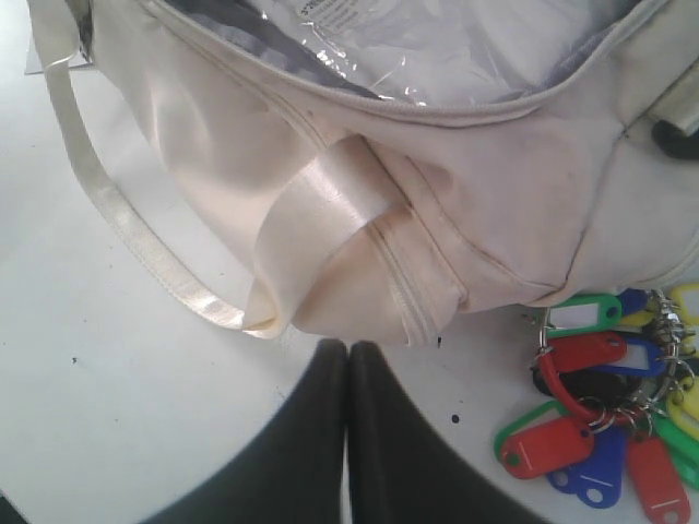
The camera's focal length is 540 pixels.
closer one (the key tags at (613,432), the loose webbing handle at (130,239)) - The key tags
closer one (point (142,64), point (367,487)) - Point (367,487)
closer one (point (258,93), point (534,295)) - Point (534,295)
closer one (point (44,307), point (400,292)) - Point (400,292)
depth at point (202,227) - 34.9 cm
